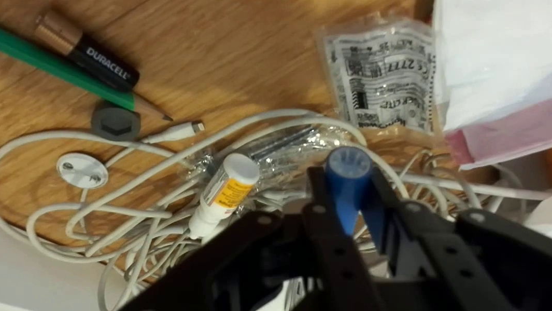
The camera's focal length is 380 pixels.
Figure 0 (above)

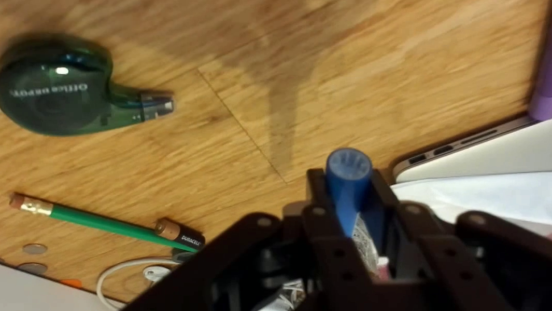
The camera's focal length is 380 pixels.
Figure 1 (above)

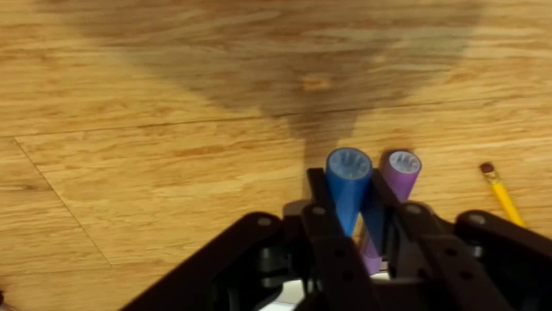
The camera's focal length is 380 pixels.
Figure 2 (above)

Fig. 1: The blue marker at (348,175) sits 15.3 cm from the camera.
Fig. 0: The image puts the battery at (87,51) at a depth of 17.9 cm.
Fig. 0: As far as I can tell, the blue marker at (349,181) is 15.2 cm from the camera.
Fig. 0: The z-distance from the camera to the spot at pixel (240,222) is 12.1 cm.
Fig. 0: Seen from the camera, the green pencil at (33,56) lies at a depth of 18.1 cm.
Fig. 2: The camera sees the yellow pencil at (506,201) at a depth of 24.3 cm.
